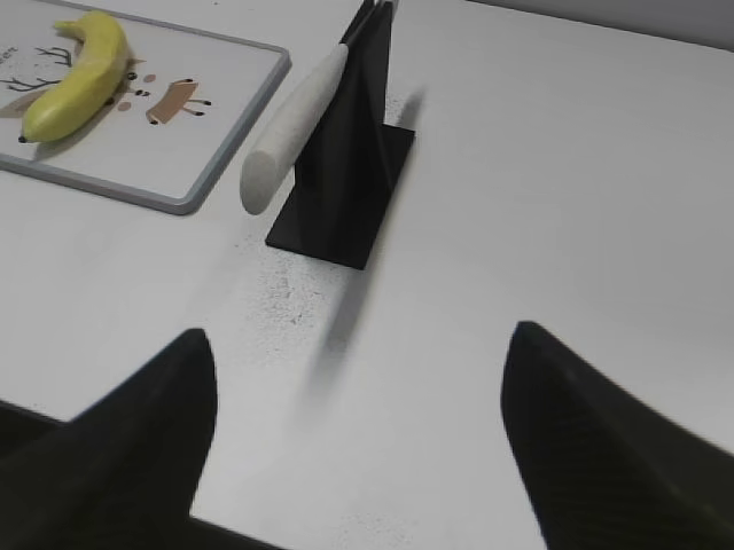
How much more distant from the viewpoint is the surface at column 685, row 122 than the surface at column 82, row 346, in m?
0.143

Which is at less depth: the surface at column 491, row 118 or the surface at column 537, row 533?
surface at column 537, row 533

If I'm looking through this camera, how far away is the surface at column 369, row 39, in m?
0.374

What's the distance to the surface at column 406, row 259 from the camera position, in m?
0.423

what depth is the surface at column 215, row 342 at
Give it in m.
0.379

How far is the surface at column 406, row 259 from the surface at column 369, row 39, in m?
0.157

